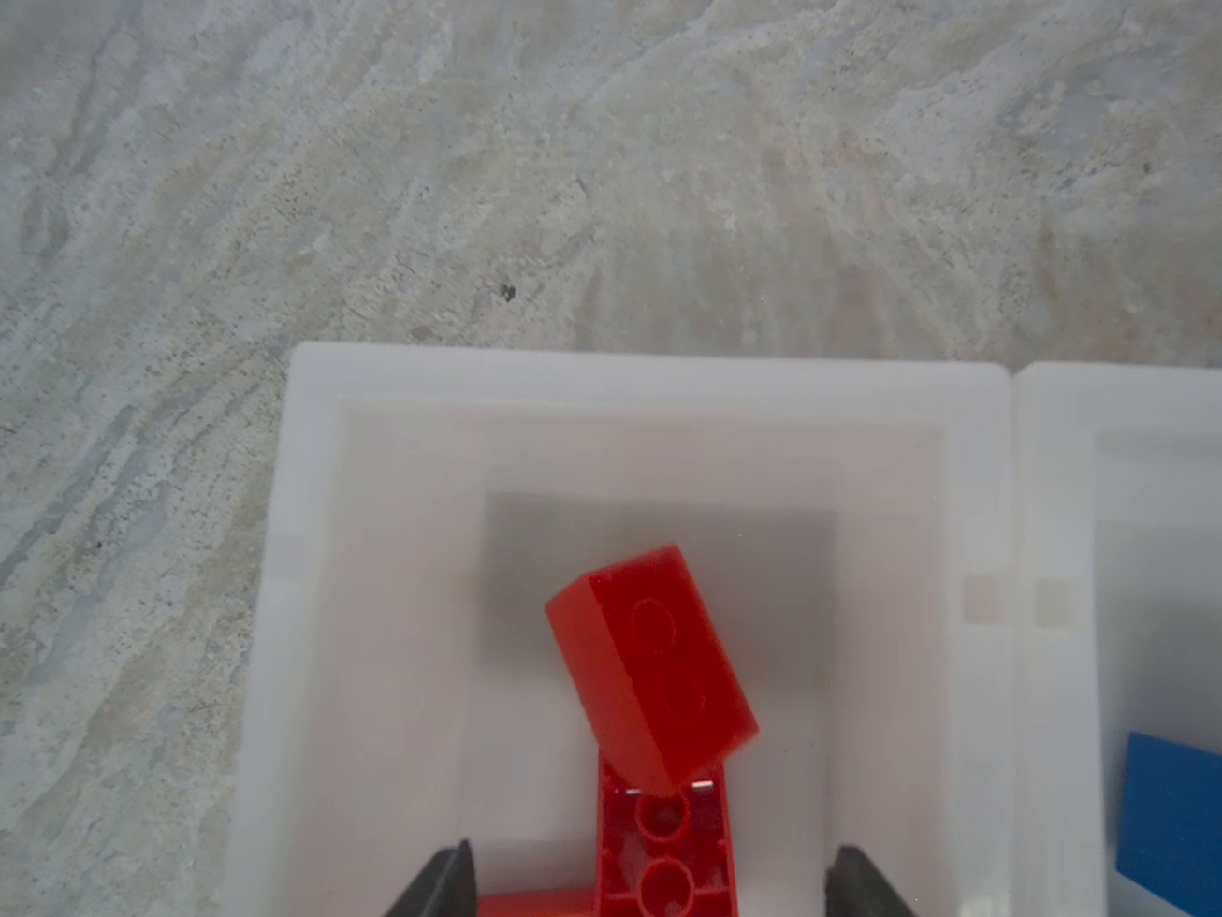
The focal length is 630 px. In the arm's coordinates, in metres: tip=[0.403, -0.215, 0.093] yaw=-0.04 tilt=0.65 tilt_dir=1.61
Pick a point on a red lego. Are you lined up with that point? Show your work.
Red lego: at (647, 664)
Going straight down, the gripper lands at: (664, 805)
Error right in the image ≈ -0.003 m
Error up in the image ≈ 0.027 m
Image right, in the arm's axes = (cos(yaw), sin(yaw)) = (cos(-0.04), sin(-0.04)) = (0.999, -0.040)
Image up, in the arm's axes = (-sin(yaw), cos(yaw)) = (0.040, 0.999)
Move = error right · image right + error up · image up = -0.003 · (0.999, -0.040) + 0.027 · (0.040, 0.999) = (-0.002, 0.027) m
Goal = tip + move = (0.403, -0.215) + (-0.002, 0.027) = (0.401, -0.188) m
Length of the move = √((-0.002)² + 0.027²) = 0.027 m
Lined up (within 0.02 m)? 0.027 ≥ 0.02, so no
